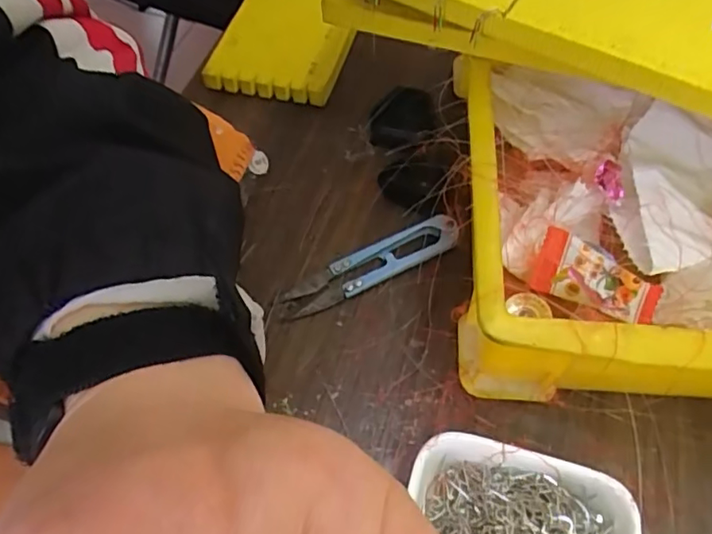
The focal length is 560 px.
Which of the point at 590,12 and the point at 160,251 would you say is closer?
the point at 160,251

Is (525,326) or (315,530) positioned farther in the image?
(525,326)

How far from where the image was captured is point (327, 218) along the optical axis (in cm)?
30.9

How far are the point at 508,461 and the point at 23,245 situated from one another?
18.5 cm

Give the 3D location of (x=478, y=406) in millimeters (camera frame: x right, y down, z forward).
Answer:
(54, 62, 249)

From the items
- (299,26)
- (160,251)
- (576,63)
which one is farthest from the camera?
(299,26)

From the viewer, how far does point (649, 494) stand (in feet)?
0.762

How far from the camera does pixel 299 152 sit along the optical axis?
1.113ft

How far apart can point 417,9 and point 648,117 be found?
11.8 cm

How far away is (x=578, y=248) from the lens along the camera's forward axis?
249 millimetres

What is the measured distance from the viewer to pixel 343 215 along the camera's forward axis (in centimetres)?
31.0

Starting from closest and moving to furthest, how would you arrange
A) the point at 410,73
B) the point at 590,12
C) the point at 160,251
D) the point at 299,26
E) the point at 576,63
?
the point at 160,251
the point at 576,63
the point at 590,12
the point at 410,73
the point at 299,26

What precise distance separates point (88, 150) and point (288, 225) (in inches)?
4.69

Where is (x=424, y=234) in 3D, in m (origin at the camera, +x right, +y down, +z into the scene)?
(0.036, -0.017, 0.297)

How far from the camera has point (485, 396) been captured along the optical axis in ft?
0.816

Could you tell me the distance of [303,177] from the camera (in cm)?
32.8

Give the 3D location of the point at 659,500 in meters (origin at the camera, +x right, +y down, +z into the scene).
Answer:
(0.126, 0.097, 0.231)

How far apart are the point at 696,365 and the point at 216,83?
1.002ft

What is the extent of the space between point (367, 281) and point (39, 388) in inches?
6.27

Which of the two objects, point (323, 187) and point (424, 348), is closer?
point (424, 348)

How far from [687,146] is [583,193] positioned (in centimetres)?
5.8

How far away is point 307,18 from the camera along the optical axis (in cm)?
43.8

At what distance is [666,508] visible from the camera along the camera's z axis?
229 millimetres
